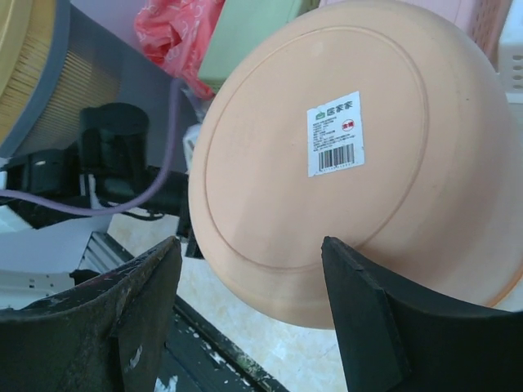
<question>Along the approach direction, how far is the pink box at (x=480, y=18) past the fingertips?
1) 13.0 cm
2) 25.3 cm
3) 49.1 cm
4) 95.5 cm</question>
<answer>2</answer>
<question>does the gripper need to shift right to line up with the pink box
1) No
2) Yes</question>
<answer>2</answer>
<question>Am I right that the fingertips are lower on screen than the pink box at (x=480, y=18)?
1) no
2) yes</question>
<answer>2</answer>
